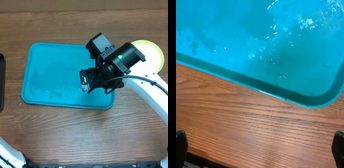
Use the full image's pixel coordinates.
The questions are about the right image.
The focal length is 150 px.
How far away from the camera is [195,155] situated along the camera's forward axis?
39.0 centimetres

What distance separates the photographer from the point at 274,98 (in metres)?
0.288

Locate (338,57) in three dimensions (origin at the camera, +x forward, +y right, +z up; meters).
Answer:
(0.238, 0.124, 0.042)

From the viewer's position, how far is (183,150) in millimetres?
91

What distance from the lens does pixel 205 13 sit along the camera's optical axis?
10.75 inches

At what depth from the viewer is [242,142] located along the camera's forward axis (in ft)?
1.108

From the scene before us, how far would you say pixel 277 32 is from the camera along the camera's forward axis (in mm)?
251

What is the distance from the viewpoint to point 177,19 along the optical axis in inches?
11.42

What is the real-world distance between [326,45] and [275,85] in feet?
0.350

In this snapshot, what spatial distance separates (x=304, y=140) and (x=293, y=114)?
59 millimetres

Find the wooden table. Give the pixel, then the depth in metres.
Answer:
[250, 116], 0.313 metres

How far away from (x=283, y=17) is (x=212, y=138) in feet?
0.997

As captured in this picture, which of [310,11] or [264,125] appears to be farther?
[264,125]

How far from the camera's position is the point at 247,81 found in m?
0.282

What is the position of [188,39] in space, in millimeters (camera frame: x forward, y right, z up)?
(296, -140, 89)

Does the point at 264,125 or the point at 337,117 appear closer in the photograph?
the point at 337,117

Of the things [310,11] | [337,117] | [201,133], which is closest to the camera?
[310,11]

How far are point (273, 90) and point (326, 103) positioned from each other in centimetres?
9.0
